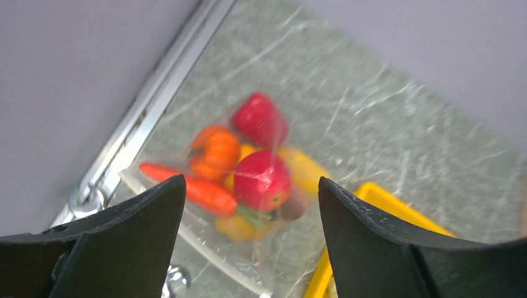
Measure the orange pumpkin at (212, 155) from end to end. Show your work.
Real size: about 8.0 cm
Edges: (205, 179), (223, 126)
Size in pixels = sqrt((223 - 205)^2 + (179 - 126)^2) = 56 px
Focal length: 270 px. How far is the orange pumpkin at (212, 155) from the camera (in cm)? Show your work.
Depth = focal length * real size / size in pixels = 270 * 8.0 / 56 = 38.6 cm
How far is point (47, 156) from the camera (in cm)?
31.7
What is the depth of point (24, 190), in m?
0.309
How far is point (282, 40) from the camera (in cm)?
54.4
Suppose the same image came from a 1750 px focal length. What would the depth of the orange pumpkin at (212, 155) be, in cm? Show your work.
Depth = focal length * real size / size in pixels = 1750 * 8.0 / 56 = 250.0 cm
